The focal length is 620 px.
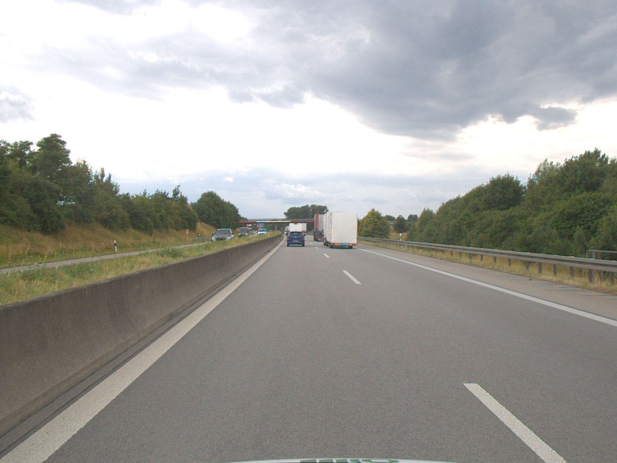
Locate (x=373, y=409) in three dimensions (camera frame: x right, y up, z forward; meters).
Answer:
(0.56, -1.45, 5.33)

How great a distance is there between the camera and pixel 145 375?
21.5 feet

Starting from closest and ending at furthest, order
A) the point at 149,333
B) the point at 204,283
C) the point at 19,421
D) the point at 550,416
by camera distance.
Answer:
1. the point at 19,421
2. the point at 550,416
3. the point at 149,333
4. the point at 204,283

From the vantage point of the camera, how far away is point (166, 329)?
9.46m

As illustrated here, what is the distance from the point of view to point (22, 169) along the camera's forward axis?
185 ft

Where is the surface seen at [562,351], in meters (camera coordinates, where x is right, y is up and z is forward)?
(3.25, -1.46, 7.94)

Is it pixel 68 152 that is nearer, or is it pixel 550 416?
pixel 550 416

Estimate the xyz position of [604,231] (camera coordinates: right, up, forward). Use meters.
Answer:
(22.34, 0.01, 46.71)

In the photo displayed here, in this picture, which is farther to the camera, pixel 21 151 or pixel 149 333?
pixel 21 151

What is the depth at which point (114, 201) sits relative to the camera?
7382 centimetres

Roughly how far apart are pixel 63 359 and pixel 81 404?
78 cm

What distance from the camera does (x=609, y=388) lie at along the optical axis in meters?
6.13

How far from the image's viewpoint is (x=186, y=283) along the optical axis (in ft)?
42.4

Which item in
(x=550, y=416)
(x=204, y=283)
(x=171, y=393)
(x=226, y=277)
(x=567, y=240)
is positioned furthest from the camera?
(x=567, y=240)

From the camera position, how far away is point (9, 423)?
4.70 m

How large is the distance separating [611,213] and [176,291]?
50.3m

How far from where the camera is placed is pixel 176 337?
8730 mm

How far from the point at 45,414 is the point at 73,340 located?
1.48m

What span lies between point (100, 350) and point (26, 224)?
47237mm

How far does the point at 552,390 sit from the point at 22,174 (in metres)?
54.6

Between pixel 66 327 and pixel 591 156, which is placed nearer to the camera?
pixel 66 327

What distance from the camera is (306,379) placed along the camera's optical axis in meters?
6.39

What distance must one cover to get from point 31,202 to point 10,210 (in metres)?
3.93
